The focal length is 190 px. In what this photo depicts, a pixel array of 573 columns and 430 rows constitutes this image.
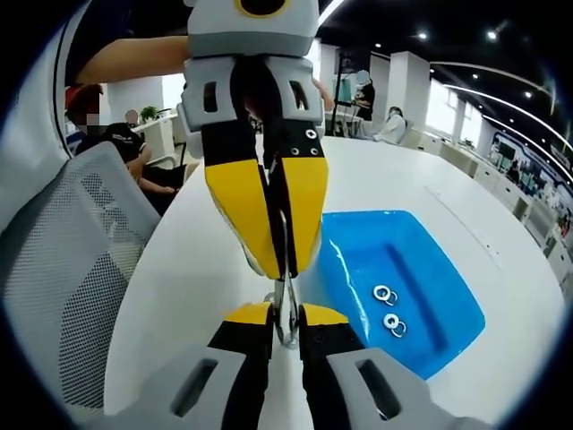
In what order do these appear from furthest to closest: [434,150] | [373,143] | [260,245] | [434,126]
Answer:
1. [434,126]
2. [434,150]
3. [373,143]
4. [260,245]

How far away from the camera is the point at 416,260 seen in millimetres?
176

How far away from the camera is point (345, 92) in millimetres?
1546

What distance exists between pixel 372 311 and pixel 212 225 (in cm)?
22.0

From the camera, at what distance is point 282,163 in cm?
7.7

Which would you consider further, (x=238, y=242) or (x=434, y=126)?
(x=434, y=126)

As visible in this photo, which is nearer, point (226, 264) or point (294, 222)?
point (294, 222)

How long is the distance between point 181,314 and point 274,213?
14.4 cm

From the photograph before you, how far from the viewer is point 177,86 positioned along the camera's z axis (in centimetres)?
308.3

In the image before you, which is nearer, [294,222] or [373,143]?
[294,222]

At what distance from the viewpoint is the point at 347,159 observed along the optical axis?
1.610ft

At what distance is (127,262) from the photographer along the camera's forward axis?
18.7 cm

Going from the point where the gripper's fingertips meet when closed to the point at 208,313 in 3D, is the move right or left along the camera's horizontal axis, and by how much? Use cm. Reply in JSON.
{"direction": "left", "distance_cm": 7.7}

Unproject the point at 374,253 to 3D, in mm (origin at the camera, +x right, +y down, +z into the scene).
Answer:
(105, 42, 210)

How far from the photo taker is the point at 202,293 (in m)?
0.16

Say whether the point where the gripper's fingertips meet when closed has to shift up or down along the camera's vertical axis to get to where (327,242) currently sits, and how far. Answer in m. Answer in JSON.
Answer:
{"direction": "up", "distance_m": 0.041}

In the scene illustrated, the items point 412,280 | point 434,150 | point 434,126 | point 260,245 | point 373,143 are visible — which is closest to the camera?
point 260,245

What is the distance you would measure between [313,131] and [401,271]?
0.621 ft

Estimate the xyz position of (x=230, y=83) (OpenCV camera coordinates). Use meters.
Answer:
(-0.030, -0.072, 0.078)

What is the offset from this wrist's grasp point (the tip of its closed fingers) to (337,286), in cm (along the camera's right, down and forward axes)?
(3.7, -0.6, 2.1)

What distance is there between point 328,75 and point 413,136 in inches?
86.37

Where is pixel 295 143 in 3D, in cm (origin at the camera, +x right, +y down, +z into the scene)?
(0.3, -3.4, 8.0)

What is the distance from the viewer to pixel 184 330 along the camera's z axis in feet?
0.42

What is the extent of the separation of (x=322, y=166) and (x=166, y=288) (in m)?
0.19

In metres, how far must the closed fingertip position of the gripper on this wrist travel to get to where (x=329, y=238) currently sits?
0.07

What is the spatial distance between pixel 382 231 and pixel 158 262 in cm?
27.2

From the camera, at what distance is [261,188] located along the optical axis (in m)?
0.07
